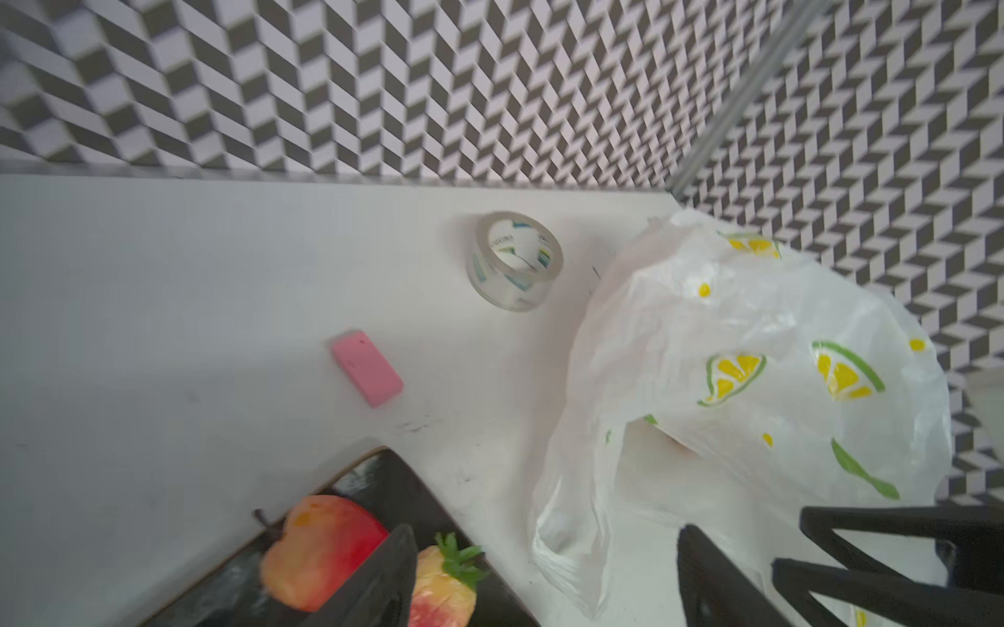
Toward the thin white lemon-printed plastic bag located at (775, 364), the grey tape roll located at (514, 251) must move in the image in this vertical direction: down.
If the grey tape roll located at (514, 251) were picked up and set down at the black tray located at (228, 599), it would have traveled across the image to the left.
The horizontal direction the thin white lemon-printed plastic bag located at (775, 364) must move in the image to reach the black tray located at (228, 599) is left.
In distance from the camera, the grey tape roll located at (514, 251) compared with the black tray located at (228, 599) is farther.
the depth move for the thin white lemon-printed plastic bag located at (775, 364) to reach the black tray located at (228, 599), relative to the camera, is closer
